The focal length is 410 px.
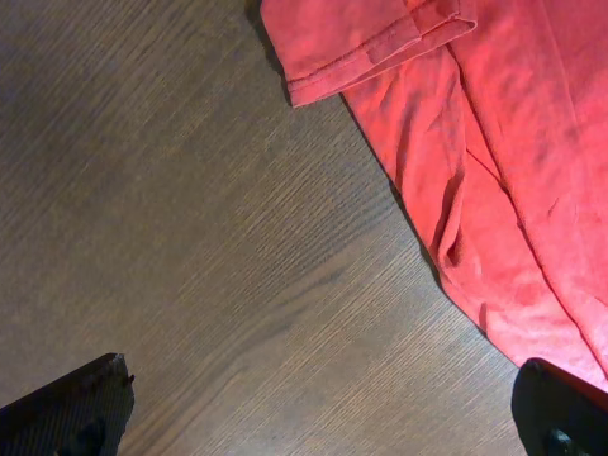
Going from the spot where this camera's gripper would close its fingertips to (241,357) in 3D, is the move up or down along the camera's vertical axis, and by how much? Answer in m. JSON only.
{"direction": "down", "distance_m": 0.058}

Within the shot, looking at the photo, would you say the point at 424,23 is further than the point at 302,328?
No

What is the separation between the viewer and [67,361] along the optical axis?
11.62 inches

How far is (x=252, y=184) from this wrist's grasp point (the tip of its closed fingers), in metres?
0.190

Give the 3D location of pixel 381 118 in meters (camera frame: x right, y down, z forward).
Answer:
(0.050, -0.069, 0.258)

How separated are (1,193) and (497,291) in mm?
335

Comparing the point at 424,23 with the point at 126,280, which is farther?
the point at 126,280

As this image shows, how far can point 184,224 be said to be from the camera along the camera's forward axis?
0.905 feet

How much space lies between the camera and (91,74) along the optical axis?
25.6 cm

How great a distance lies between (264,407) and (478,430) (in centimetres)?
16.6

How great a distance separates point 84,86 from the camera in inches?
10.14

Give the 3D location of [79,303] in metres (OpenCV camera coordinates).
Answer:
(-0.153, 0.051, 0.286)

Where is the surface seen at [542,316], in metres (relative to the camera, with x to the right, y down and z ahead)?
(0.172, 0.063, 0.287)

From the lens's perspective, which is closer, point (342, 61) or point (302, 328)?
point (342, 61)

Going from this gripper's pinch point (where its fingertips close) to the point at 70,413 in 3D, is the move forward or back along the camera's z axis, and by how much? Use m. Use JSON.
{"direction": "back", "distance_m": 0.020}

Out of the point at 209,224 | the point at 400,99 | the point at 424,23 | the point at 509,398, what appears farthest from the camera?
the point at 509,398

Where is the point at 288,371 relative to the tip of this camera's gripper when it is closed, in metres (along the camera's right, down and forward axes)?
(-0.015, 0.070, 0.203)

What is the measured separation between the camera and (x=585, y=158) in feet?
0.852

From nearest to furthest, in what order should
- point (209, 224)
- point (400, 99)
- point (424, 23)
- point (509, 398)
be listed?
point (424, 23)
point (400, 99)
point (209, 224)
point (509, 398)

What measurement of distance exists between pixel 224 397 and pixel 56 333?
125mm

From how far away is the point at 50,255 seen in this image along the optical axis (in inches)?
10.99

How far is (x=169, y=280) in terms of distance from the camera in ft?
0.930

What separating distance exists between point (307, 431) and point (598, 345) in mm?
226

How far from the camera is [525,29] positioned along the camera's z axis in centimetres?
24.3

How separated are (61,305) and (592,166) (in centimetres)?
36.9

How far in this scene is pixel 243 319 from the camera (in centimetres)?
29.0
